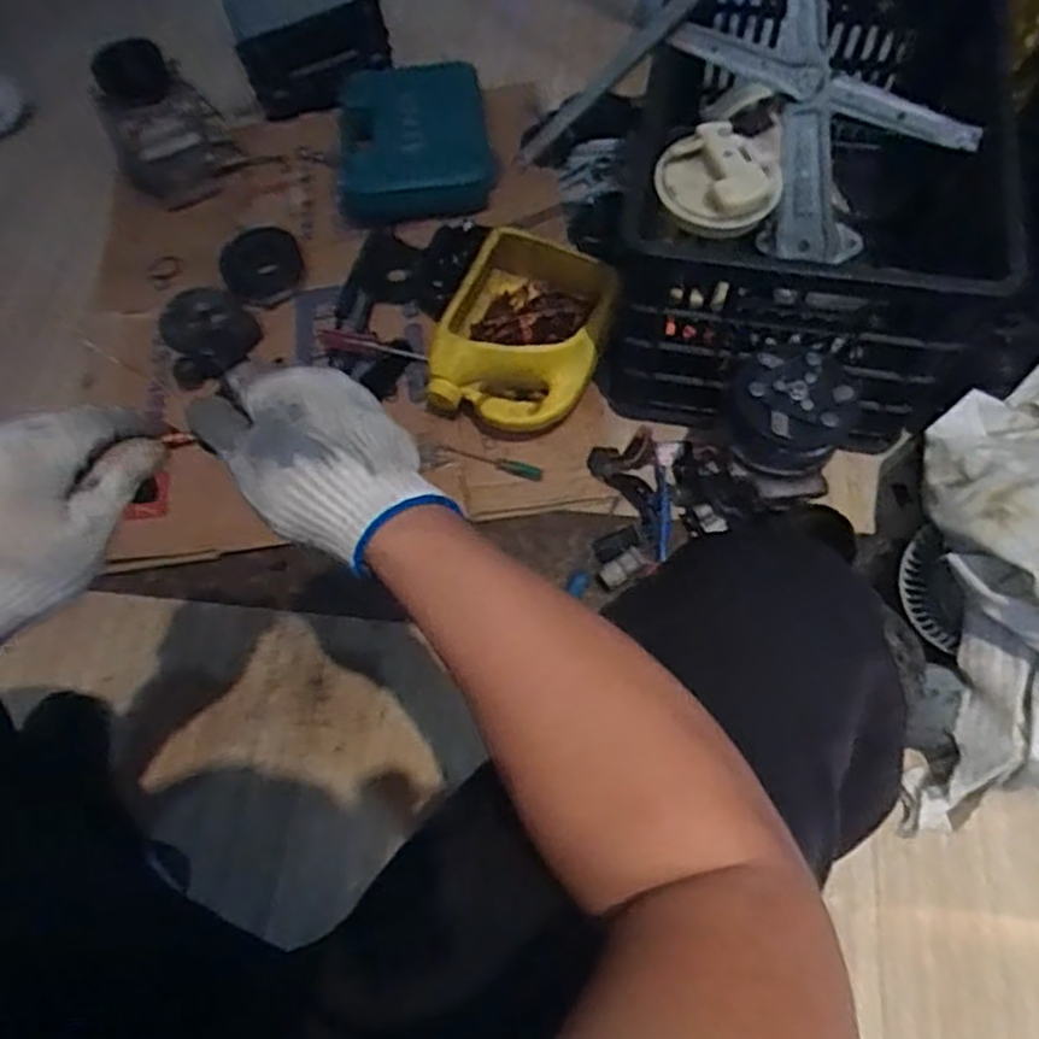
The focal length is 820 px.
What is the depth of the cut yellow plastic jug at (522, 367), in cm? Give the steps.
Opposite edges: (551, 240), (488, 427)
Actual size ≈ 22.1 cm
Size in the image = √((551 − 488)² + (427 − 240)²) = 197 px
Depth = focal length × actual size ÷ size in the image = 820 × 22.1 ÷ 197 = 92.0 cm
